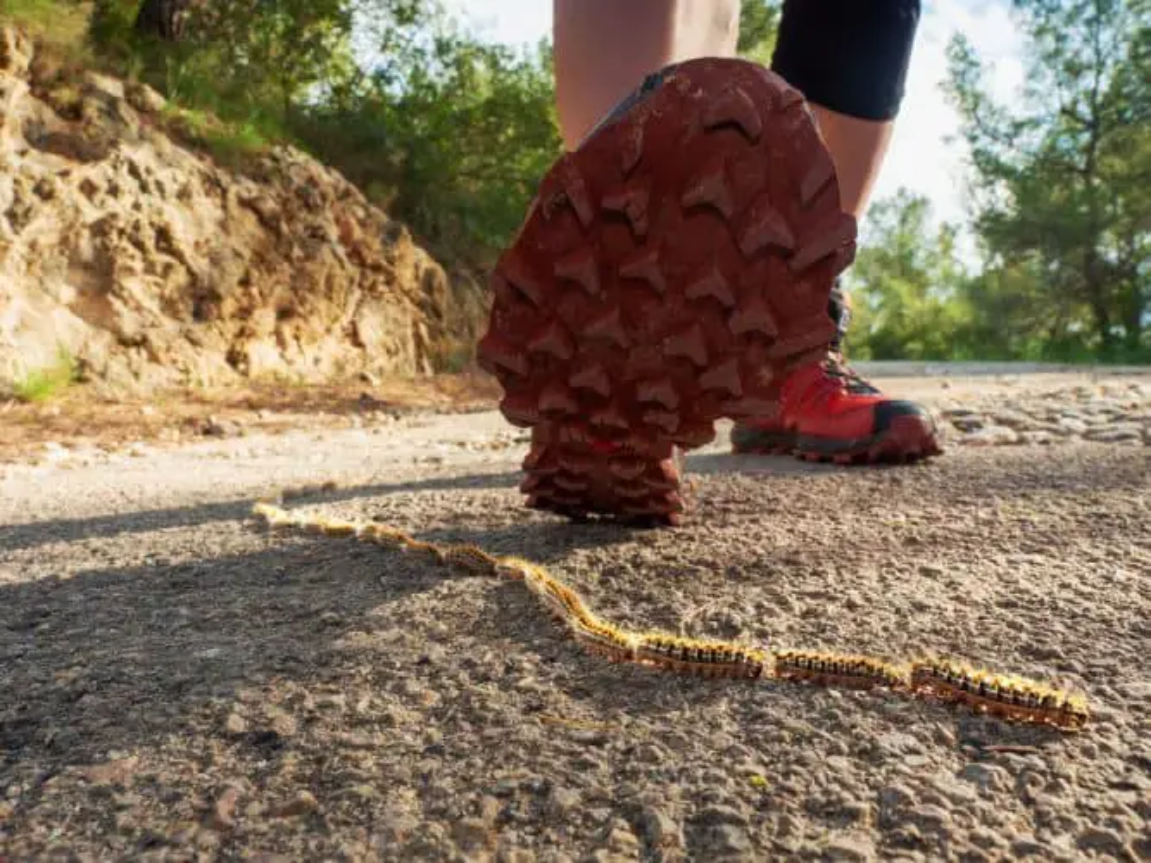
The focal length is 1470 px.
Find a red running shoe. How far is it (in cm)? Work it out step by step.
Location: (665, 283)
Edges: (547, 508), (775, 76)
Size in the image = sqrt((775 - 547)^2 + (508 - 76)^2) = 488 px
True size ≈ 16.2 cm
Distance from the camera = focal length * true size / size in the image = 1470 * 16.2 / 488 = 48.8 cm
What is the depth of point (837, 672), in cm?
41.9
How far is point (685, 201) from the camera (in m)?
0.48
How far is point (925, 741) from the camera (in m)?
0.39
